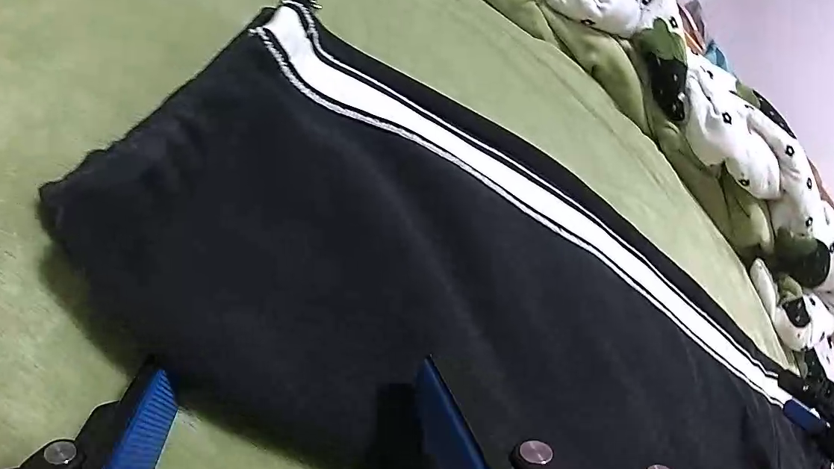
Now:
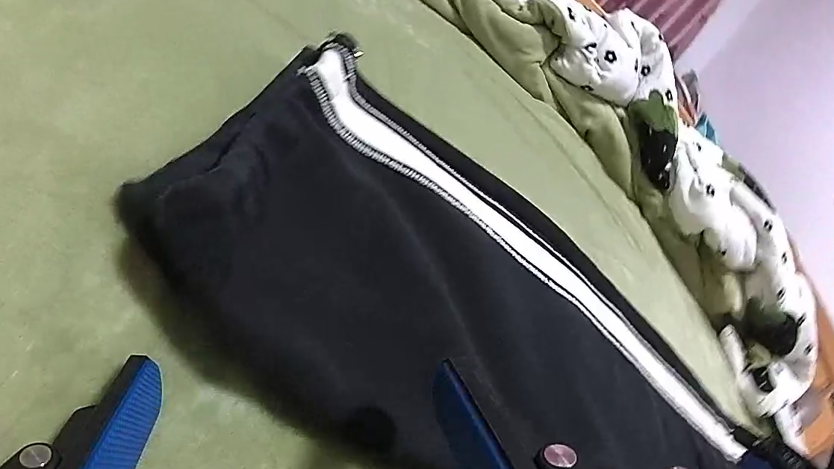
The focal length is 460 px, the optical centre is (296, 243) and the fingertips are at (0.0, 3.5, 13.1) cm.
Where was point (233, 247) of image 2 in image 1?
[152, 232]
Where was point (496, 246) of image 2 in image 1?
[494, 196]
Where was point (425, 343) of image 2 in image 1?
[404, 313]
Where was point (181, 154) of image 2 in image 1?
[114, 141]
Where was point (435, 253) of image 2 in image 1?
[419, 212]
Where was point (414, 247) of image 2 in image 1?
[386, 209]
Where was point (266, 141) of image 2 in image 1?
[200, 110]
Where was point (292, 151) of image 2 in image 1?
[233, 117]
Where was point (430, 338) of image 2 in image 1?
[411, 307]
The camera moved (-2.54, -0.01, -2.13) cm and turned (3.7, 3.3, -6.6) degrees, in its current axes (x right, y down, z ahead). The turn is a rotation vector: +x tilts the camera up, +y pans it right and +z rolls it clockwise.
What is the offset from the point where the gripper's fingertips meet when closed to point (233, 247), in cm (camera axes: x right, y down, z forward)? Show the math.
Match in image 1: (152, 232)
Lens distortion: small
Without the rotation = (152, 232) rotated by (-3.7, -3.3, 6.6) degrees = (123, 243)
Disparity in x = 123 - 233 = -110 px
Pixels from centre = 123 - 296 = -173 px
Depth = (focal length * move right - pixels from centre * move ahead) / disparity = (460 * (-2.54) - (-173) * (-2.13)) / (-110) = (-1168.4 - 368.49) / (-110) = -1536.89 / (-110) = 14.0 cm
Right of the camera = (x - centre x) * depth / focal length = (233 - 296) * 14.0 / 460 = -1.9 cm
Down from the camera = (y - centre y) * depth / focal length = (247 - 243) * 14.0 / 460 = 0.1 cm
Offset = (right, down, depth) - fingertips = (-1.9, 0.1, 14.0) - (0.0, 3.5, 13.1) = (-1.9, -3.4, 0.9) cm
Would the fingertips close on that exact spot? no
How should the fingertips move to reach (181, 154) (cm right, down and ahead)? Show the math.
Match in image 1: (114, 141)
Lens distortion: too large to triangulate
Depth: about 17.3 cm
Right of the camera: about -4.5 cm
Down from the camera: about -3.5 cm
Offset = (right, down, depth) - fingertips = (-4.5, -3.5, 17.3) - (0.0, 3.5, 13.1) = (-4.5, -7.0, 4.2) cm
Would the fingertips close on that exact spot? no
